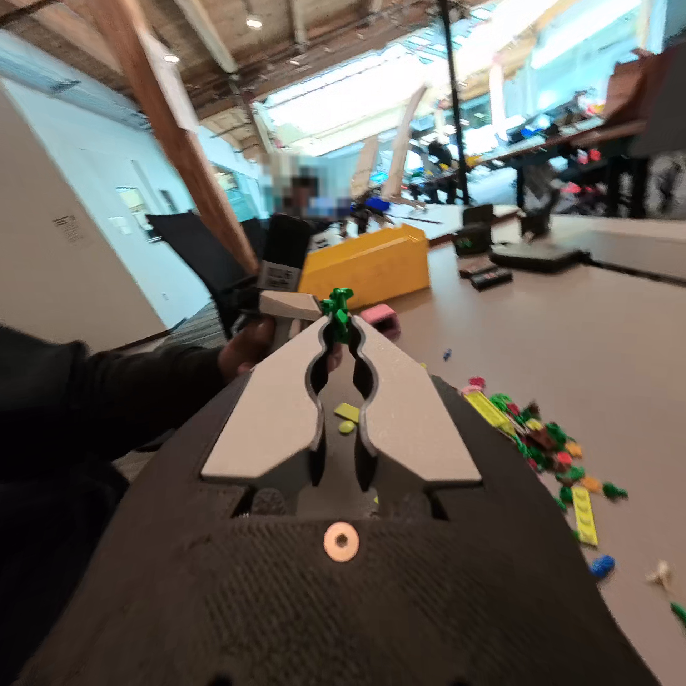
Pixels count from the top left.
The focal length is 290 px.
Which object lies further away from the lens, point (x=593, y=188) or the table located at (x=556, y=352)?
point (x=593, y=188)
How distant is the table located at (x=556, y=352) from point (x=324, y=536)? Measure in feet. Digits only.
1.1
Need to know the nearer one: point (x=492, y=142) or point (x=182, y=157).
point (x=182, y=157)
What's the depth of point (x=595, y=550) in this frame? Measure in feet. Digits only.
0.5
